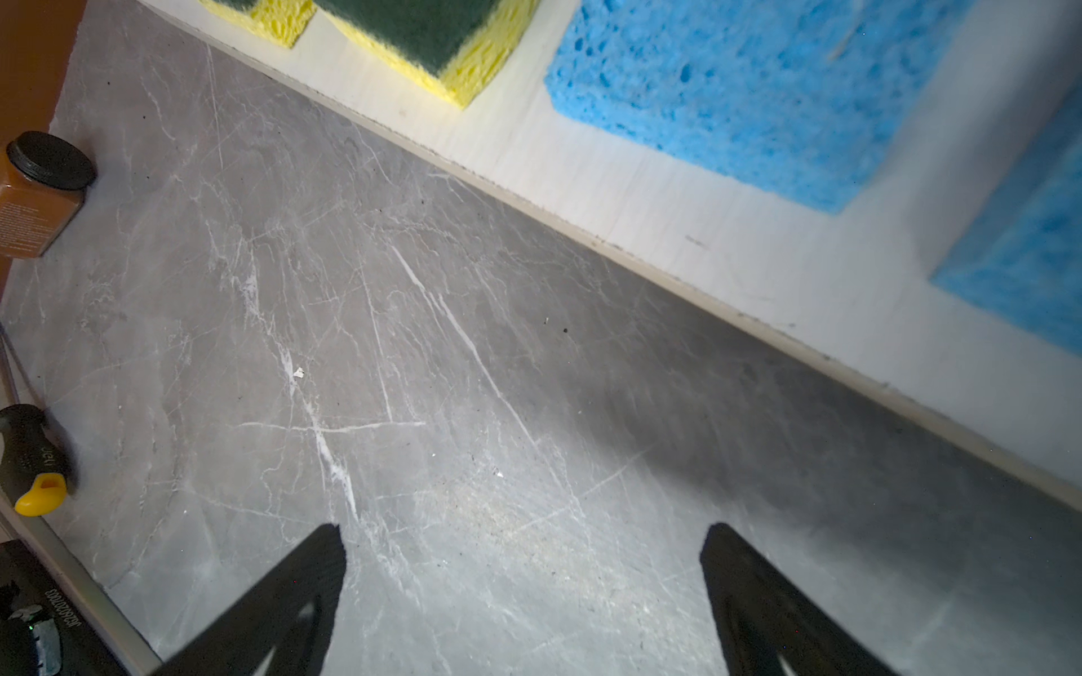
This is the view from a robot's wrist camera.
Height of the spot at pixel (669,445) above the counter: 0.0 inches.
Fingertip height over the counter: 2.9 inches.
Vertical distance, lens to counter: 6.5 inches.
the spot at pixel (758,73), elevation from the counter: 3.1 inches.
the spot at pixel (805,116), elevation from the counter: 3.1 inches.
